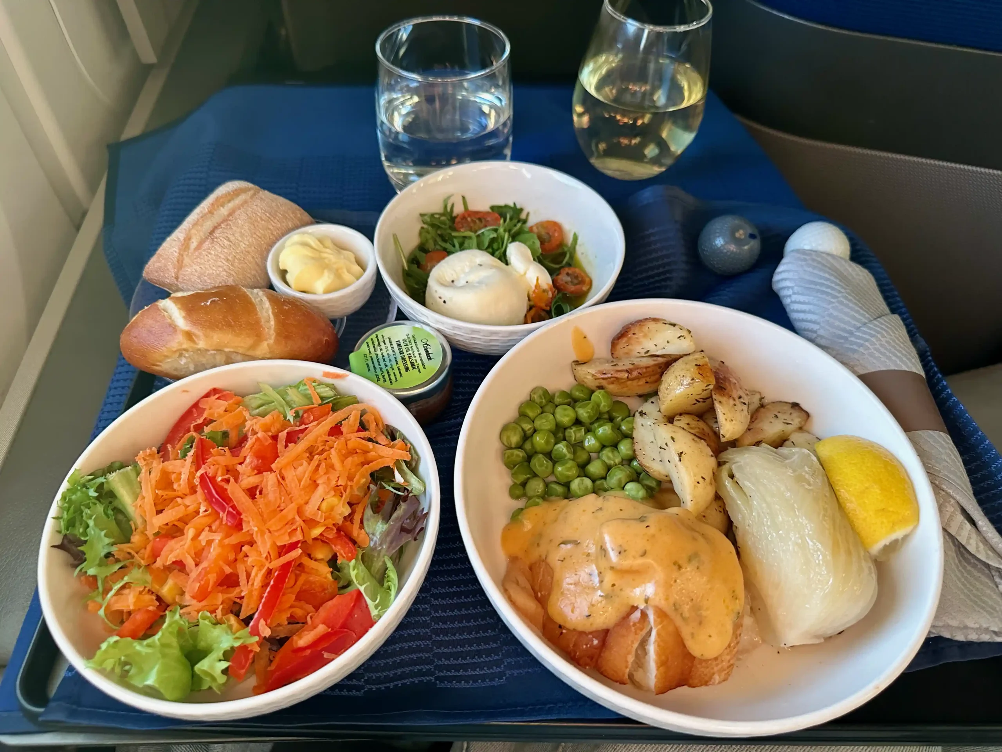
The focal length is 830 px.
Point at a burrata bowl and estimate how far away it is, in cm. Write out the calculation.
Location: (486, 194)
Endpoints: (376, 252), (618, 222)
Size in the image = √((618 − 376)² + (252 − 222)²) = 244 px
True size ≈ 12.4 cm
Depth = focal length × true size ÷ size in the image = 830 × 12.4 ÷ 244 = 42.2 cm
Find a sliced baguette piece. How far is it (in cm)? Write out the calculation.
Location: (224, 331)
Endpoints: (119, 339), (332, 325)
Size in the image = √((332 − 119)² + (339 − 325)²) = 213 px
True size ≈ 9.1 cm
Depth = focal length × true size ÷ size in the image = 830 × 9.1 ÷ 213 = 35.5 cm
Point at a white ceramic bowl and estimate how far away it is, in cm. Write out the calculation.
Location: (764, 669)
Endpoints: (507, 356), (896, 673)
Size in the image = √((896 − 507)² + (673 − 356)²) = 502 px
True size ≈ 18.9 cm
Depth = focal length × true size ÷ size in the image = 830 × 18.9 ÷ 502 = 31.2 cm
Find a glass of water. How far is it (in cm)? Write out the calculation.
Location: (442, 94)
Endpoints: (422, 176), (460, 16)
Size in the image = √((460 − 422)² + (176 − 16)²) = 164 px
True size ≈ 8.7 cm
Depth = focal length × true size ÷ size in the image = 830 × 8.7 ÷ 164 = 44.0 cm
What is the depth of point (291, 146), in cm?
48.5
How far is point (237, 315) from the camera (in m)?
0.35
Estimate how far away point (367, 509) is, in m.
0.32
